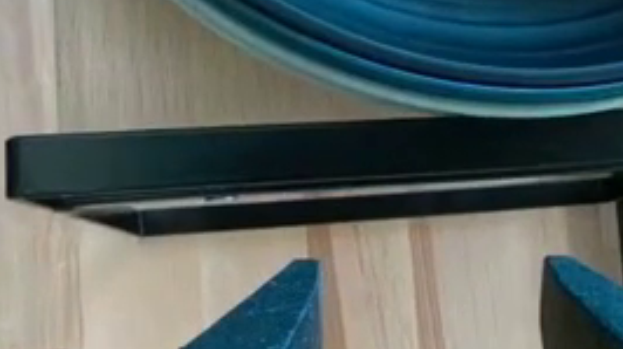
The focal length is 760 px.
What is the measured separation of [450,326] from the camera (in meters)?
0.32

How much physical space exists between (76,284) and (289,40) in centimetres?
21.2

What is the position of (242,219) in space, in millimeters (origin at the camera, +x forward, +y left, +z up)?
(313, 28, -18)

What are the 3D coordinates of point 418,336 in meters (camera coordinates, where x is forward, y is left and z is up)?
(0.320, -0.045, -0.068)

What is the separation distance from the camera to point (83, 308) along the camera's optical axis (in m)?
0.31

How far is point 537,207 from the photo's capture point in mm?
330

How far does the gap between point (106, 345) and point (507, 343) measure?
0.17 m

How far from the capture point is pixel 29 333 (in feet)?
0.99

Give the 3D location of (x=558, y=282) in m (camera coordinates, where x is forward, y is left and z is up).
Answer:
(0.097, -0.032, -0.014)

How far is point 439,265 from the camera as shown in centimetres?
32.4

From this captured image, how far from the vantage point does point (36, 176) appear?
131 millimetres

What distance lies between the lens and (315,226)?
0.32 meters

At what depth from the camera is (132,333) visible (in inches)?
12.10

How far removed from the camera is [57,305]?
1.001ft
